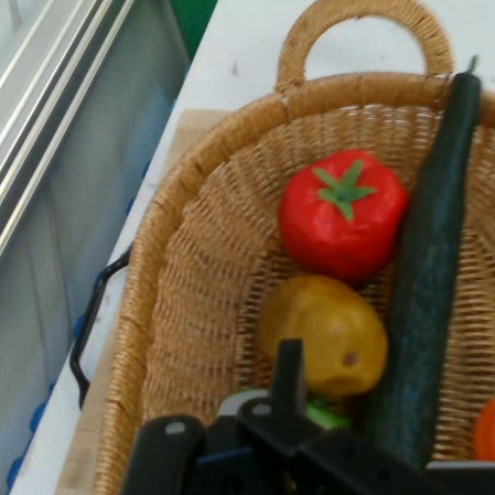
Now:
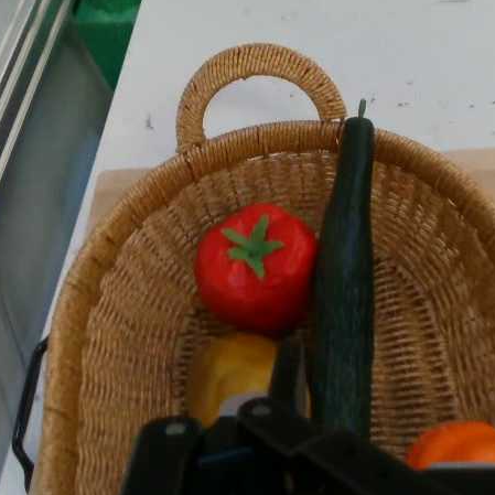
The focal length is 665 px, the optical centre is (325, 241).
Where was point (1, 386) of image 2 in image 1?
[43, 320]
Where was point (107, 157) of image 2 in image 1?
[190, 97]
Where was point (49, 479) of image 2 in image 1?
[119, 384]
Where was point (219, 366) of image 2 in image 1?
[301, 299]
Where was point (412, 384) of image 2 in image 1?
[482, 352]
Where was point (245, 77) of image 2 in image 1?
[358, 18]
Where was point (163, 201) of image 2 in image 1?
[254, 137]
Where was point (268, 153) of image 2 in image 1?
[364, 104]
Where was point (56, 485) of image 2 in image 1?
[125, 392]
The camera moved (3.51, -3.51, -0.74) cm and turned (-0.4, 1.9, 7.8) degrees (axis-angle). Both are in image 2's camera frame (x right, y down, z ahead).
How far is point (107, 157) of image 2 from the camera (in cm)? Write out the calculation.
Same point in image 1: (190, 97)
Lens distortion: small
With the camera's turn undone = (190, 97) rotated by (0.4, -1.9, -7.8) degrees = (148, 112)
Parallax in y = 112 - 157 = -45 px
Pixels from centre = 112 - 241 = -129 px
Depth = (focal length * move down - pixels from centre * move ahead) / parallax = (665 * (-3.51) - (-129) * (-0.74)) / (-45) = (-2334.15 - 95.46) / (-45) = -2429.61 / (-45) = 54.0 cm
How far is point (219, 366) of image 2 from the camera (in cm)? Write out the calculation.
Same point in image 1: (301, 299)
Lens distortion: small
With the camera's turn undone = (301, 299) rotated by (0.4, -1.9, -7.8) degrees = (287, 299)
Parallax in x = 287 - 219 = 68 px
Pixels from centre = 287 - 325 = -38 px
Depth = (focal length * move right - pixels from centre * move ahead) / parallax = (665 * 3.51 - (-38) * (-0.74)) / 68 = (2334.15 - 28.12) / 68 = 2306.03 / 68 = 33.9 cm
